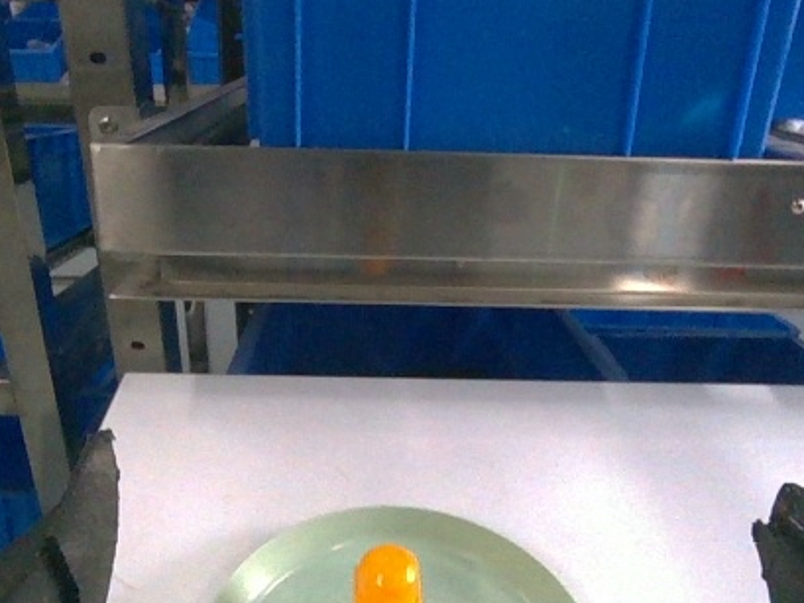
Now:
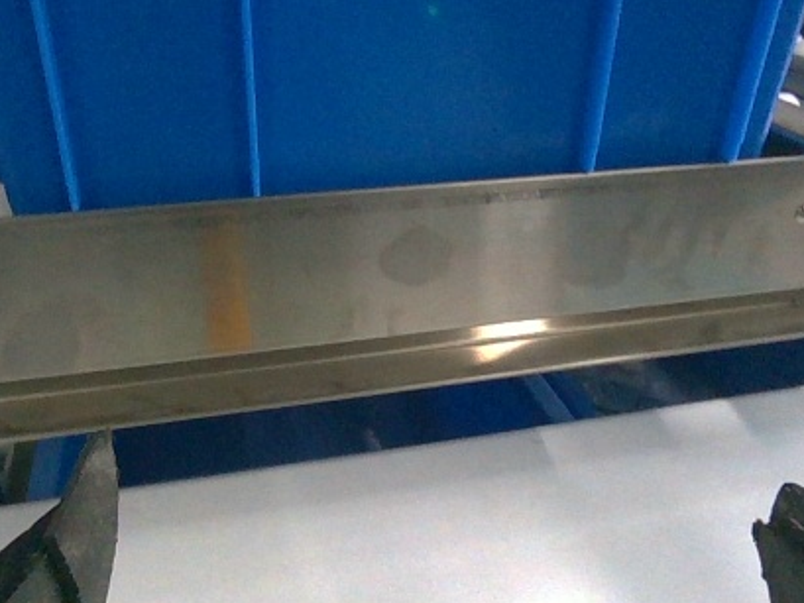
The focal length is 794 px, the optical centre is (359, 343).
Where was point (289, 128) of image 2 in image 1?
[431, 110]
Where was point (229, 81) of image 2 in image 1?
[398, 77]
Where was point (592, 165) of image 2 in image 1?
[629, 152]
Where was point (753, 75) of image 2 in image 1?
[745, 98]
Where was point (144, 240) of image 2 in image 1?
[335, 170]
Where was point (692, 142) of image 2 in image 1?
[705, 144]
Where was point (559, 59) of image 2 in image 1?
[607, 79]
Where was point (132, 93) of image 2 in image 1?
[342, 80]
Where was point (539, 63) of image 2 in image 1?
[594, 81]
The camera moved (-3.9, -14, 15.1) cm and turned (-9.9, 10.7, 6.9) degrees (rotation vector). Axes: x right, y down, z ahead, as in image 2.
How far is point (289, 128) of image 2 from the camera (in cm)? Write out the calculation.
Same point in image 1: (431, 110)
Lens distortion: small
Without the rotation = (431, 110) rotated by (9.9, -10.7, -6.9) degrees = (243, -48)
Parallax in y = -48 - 128 = -176 px
Pixels from centre = -48 - 343 = -391 px
Depth = (focal length * move down - pixels from centre * move ahead) / parallax = (794 * (-14) - (-391) * 15.1) / (-176) = (-11116 - (-5904.1)) / (-176) = -5211.9 / (-176) = 29.6 cm
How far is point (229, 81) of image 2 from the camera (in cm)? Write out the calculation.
Same point in image 1: (398, 77)
Lens distortion: small
Without the rotation = (398, 77) rotated by (9.9, -10.7, -6.9) degrees = (202, -85)
Parallax in y = -85 - 81 = -166 px
Pixels from centre = -85 - 343 = -428 px
Depth = (focal length * move down - pixels from centre * move ahead) / parallax = (794 * (-14) - (-428) * 15.1) / (-166) = (-11116 - (-6462.8)) / (-166) = -4653.2 / (-166) = 28.0 cm
